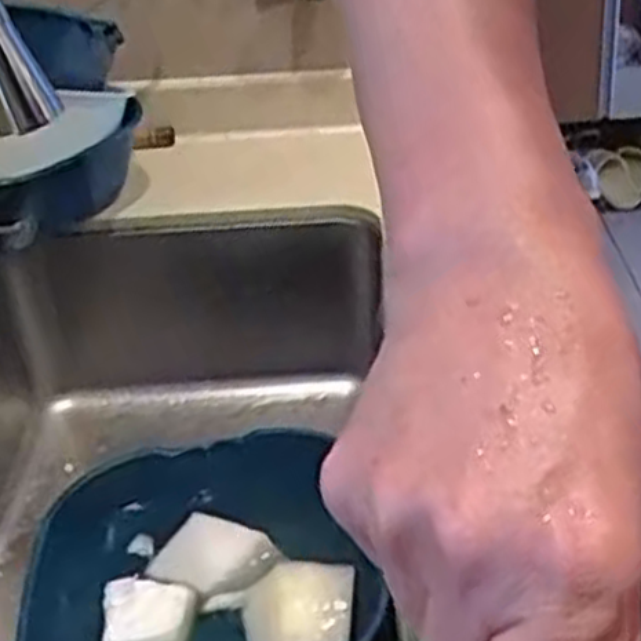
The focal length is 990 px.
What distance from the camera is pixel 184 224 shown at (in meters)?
0.950

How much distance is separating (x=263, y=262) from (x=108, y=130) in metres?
0.186

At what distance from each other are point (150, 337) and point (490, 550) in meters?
0.870

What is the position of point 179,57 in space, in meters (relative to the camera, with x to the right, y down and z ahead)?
(-0.144, -0.269, 1.008)

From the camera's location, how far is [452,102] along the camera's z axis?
27.0 cm

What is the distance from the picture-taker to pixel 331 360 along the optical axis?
999 mm

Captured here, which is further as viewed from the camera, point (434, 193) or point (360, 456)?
point (434, 193)

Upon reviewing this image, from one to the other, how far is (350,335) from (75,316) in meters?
0.266

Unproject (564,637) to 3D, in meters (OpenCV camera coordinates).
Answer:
(0.047, 0.061, 0.194)

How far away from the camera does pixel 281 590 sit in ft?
2.440

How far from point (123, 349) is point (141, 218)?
0.539 feet

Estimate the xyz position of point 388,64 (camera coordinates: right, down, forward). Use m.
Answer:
(0.020, -0.076, 0.290)

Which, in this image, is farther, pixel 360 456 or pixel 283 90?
pixel 283 90

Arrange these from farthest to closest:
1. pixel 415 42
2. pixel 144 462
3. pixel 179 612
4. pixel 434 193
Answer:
pixel 144 462, pixel 179 612, pixel 415 42, pixel 434 193

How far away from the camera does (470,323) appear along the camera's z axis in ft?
0.760

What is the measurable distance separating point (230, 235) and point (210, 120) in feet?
0.526

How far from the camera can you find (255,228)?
91.0cm

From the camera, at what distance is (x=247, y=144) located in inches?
40.99

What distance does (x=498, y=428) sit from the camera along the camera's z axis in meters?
0.212

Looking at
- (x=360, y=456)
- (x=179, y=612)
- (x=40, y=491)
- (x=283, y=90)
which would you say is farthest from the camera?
(x=283, y=90)

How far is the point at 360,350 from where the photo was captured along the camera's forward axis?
995 mm

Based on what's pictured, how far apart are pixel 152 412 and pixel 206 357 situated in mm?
127

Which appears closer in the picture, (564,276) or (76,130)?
(564,276)
